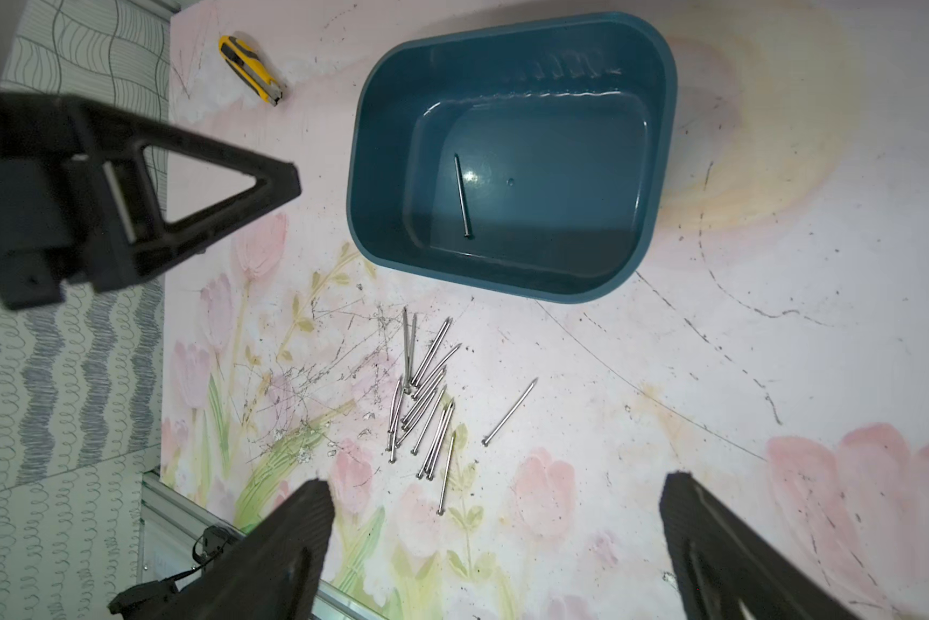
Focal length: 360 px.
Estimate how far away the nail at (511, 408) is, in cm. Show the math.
Actual span ~ 7.5 cm
Endpoints: (483, 444), (536, 378)
Span in the image = sqrt((536 - 483)**2 + (444 - 378)**2) = 85 px
Depth = focal length * actual span / span in the image = 360 * 7.5 / 85 = 31.8 cm
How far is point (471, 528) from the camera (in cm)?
33.0
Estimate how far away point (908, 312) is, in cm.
20.4
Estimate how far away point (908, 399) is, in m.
0.204
